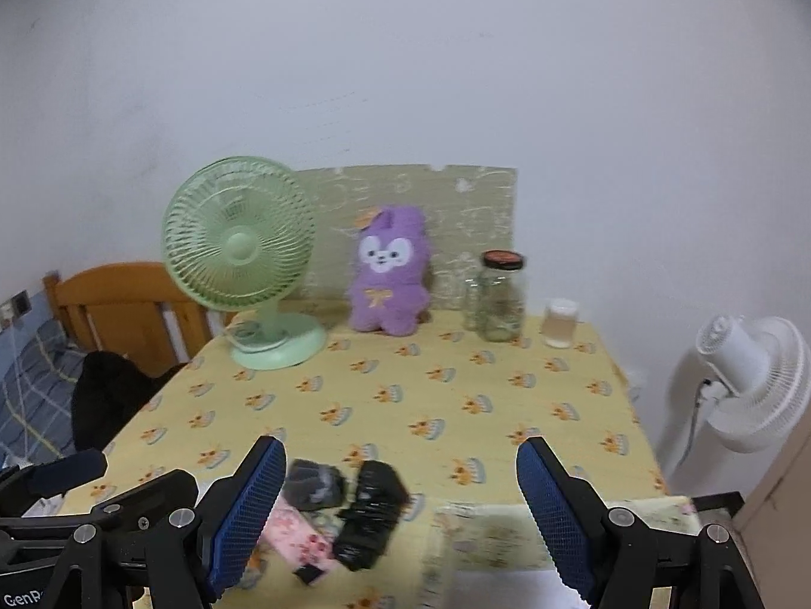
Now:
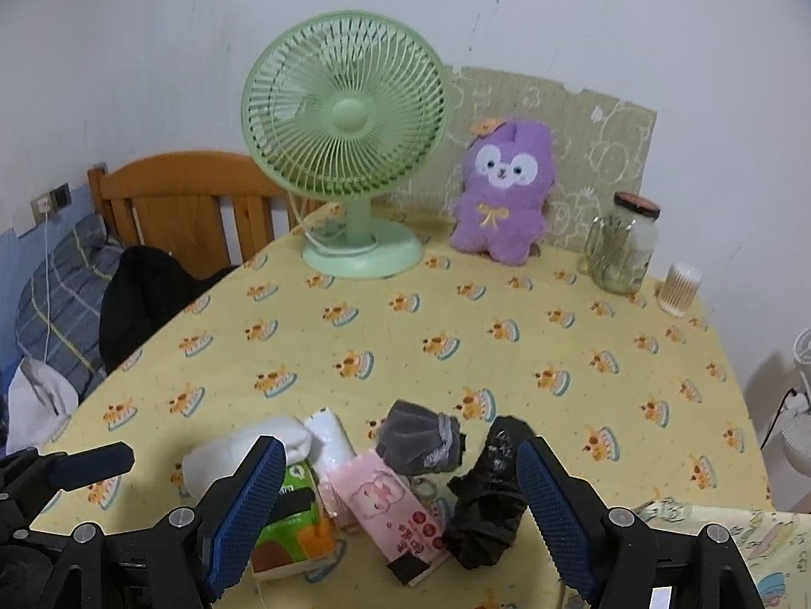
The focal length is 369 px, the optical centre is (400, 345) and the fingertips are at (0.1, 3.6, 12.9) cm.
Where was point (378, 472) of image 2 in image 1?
[284, 510]
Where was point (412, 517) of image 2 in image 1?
[308, 538]
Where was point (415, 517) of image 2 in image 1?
[310, 538]
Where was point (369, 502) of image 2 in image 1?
[277, 530]
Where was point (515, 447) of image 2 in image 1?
[375, 481]
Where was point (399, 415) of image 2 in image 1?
[295, 469]
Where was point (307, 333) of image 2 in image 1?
[235, 418]
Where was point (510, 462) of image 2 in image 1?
[373, 492]
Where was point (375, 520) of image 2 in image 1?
[283, 542]
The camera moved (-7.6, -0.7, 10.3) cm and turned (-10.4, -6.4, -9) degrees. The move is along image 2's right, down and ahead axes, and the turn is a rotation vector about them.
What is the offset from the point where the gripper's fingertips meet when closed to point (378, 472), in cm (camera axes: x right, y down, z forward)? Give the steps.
Same point in image 1: (284, 510)
Lens distortion: too large to triangulate
Depth by eye: about 23.6 cm
Right of the camera: about -1.4 cm
Down from the camera: about 8.5 cm
Offset = (right, down, depth) - fingertips = (-1.4, 8.5, 23.6) - (0.1, 3.6, 12.9) = (-1.5, 4.9, 10.7) cm
Between the fingers? no
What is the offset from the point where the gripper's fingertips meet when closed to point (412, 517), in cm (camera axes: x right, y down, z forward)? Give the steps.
Same point in image 1: (308, 538)
Lens distortion: too large to triangulate
Depth by eye: about 21.6 cm
Right of the camera: about 0.8 cm
Down from the camera: about 10.9 cm
Offset = (right, down, depth) - fingertips = (0.8, 10.9, 21.6) - (0.1, 3.6, 12.9) = (0.7, 7.3, 8.7) cm
Between the fingers? no
